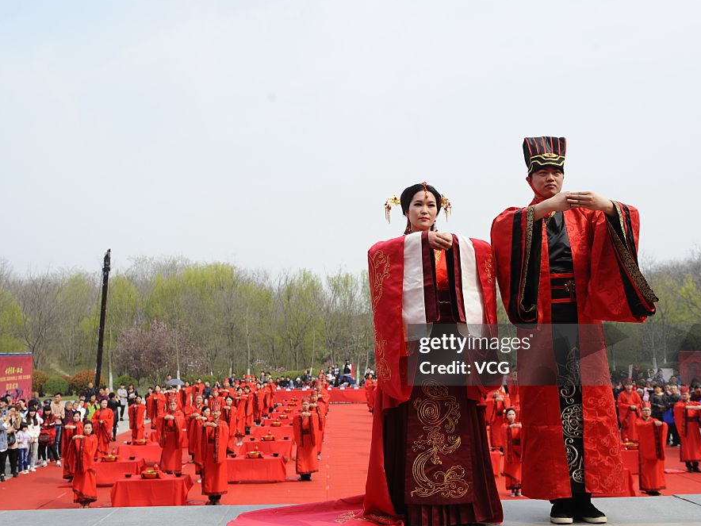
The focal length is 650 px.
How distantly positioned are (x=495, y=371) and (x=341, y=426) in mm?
18498

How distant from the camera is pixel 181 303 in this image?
4611 centimetres

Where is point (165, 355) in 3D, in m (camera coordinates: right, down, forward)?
(-11.92, 5.93, 41.63)

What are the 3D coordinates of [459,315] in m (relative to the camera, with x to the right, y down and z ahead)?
(0.60, 0.29, 3.63)

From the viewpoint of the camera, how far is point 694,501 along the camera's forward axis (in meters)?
4.26

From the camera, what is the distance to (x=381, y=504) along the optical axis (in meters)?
3.74

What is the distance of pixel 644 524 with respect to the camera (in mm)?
3628

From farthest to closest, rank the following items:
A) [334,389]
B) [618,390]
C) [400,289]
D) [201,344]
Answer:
[201,344]
[334,389]
[618,390]
[400,289]

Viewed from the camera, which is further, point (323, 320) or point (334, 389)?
point (323, 320)

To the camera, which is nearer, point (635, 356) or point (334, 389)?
point (635, 356)

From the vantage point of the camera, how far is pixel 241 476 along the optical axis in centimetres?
1172

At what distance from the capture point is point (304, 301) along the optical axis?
5043 centimetres

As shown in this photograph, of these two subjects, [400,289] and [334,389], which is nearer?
[400,289]

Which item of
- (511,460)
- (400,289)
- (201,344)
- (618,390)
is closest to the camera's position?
(400,289)

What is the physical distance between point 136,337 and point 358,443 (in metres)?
27.8

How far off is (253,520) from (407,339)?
1.48 meters

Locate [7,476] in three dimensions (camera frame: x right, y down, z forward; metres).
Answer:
(-6.94, 4.32, 12.97)

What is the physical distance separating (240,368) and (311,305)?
7403 mm

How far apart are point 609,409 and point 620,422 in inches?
448

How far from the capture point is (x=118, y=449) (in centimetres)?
1442

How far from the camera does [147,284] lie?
54.9 meters

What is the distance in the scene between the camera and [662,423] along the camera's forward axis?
10044 millimetres

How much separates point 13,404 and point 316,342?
35288 mm
